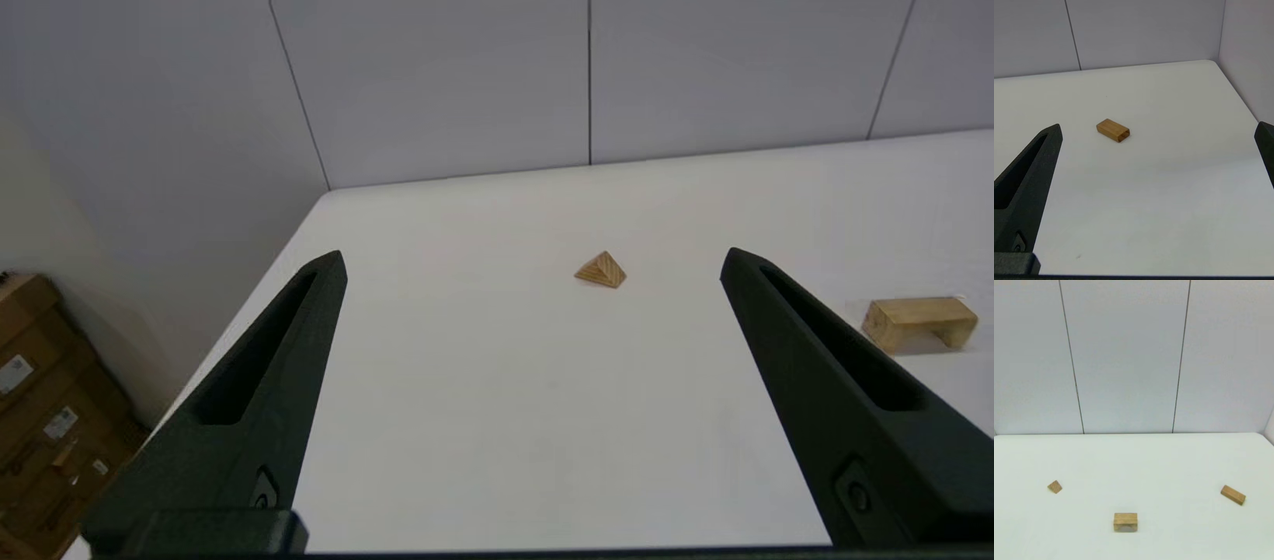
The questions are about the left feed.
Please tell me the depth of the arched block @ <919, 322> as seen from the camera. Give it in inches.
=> It's 14.5 in away.
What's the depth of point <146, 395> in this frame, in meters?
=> 1.098 m or so.
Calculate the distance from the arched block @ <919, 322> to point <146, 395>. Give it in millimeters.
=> They're about 1336 mm apart.
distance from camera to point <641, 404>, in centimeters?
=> About 37.0 cm.
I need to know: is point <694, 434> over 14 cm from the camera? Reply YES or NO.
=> YES
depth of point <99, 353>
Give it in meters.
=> Estimated at 1.020 m.
